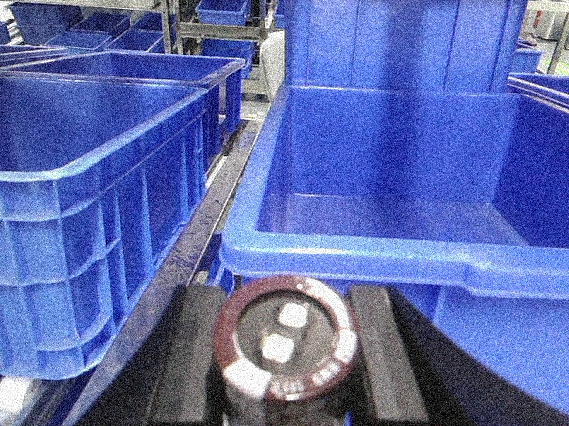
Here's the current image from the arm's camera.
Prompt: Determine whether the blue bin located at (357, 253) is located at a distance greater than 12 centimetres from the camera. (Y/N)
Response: Y.

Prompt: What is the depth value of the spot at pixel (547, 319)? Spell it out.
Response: Twenty-two centimetres.

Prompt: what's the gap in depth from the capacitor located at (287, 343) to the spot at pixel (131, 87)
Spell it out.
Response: Fifty-three centimetres.

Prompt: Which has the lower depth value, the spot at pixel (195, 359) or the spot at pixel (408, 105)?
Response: The spot at pixel (195, 359).

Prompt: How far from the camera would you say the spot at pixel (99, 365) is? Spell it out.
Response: Thirty-three centimetres.

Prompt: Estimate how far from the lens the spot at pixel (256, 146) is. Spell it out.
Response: Thirty-three centimetres.

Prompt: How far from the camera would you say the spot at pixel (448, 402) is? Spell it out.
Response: Seven centimetres.

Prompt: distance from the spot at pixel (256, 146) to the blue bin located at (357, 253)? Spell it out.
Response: Sixteen centimetres.

